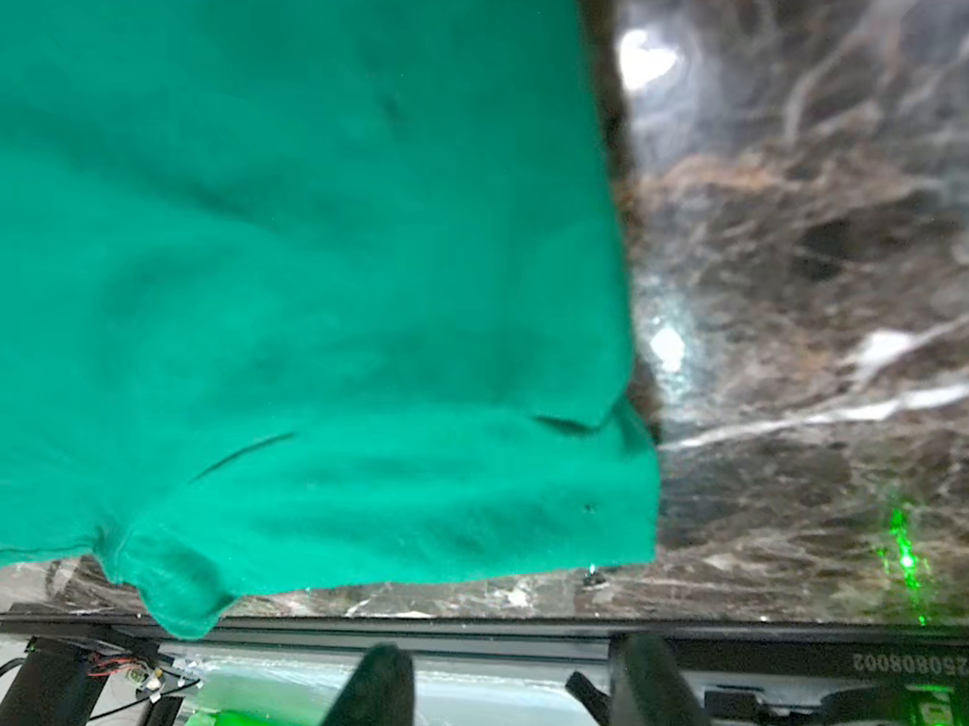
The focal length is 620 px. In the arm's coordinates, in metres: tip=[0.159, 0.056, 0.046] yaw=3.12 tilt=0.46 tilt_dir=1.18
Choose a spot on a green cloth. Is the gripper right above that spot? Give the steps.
Green cloth: at (122, 231)
Where the gripper would land: (549, 460)
Gap right in the image ≈ -0.058 m
Gap up in the image ≈ 0.049 m
Image right, in the arm's axes = (cos(yaw), sin(yaw)) = (cos(3.12), sin(3.12)) = (-1.000, 0.022)
Image up, in the arm's axes = (-sin(yaw), cos(yaw)) = (-0.022, -1.000)
Move = gap right * image right + gap up * image up = -0.058 * (-1.000, 0.022) + 0.049 * (-0.022, -1.000) = (0.057, -0.050) m
New position = tip + move = (0.159, 0.056) + (0.057, -0.050) = (0.216, 0.006) m
Length of the move = sqrt(0.057^2 + (-0.050)^2) = 0.076 m
Lined up (within 0.02 m)? 0.076 >= 0.02, so no
